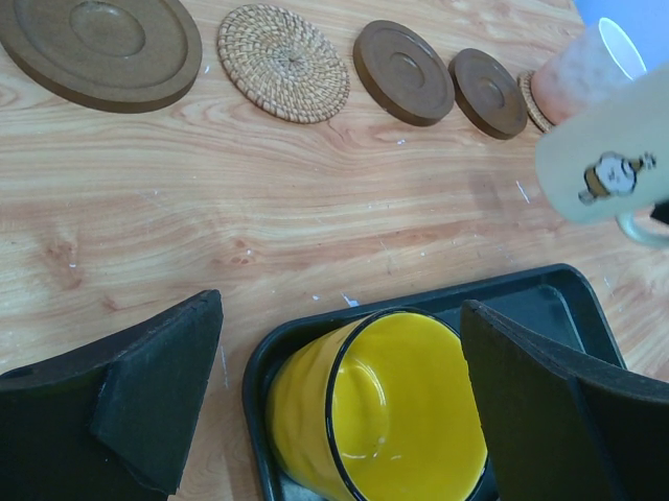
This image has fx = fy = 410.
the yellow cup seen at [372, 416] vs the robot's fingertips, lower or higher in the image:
lower
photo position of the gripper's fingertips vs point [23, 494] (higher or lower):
higher
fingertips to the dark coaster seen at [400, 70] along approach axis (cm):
29.0
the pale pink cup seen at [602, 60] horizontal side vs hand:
right
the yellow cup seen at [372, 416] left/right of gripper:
right
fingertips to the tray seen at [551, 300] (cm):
30.8
